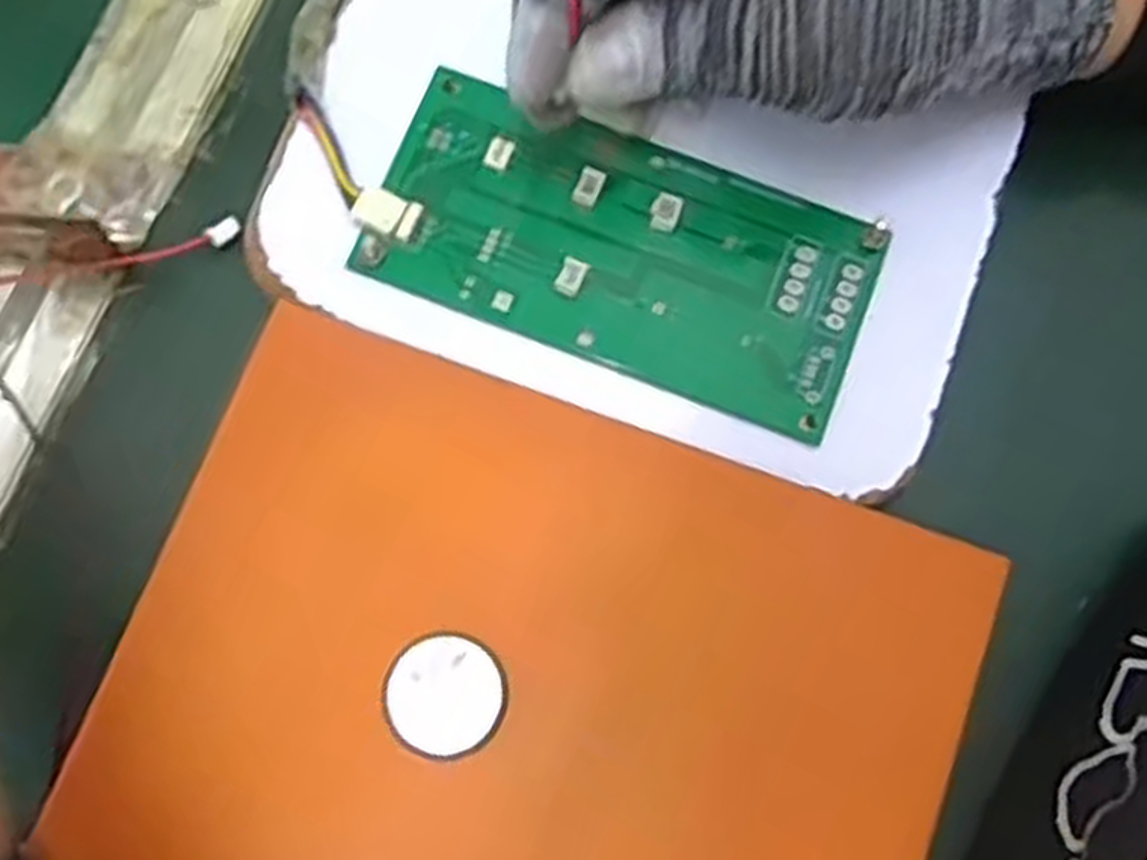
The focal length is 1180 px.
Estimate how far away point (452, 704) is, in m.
0.286
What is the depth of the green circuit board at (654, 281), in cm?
32.1
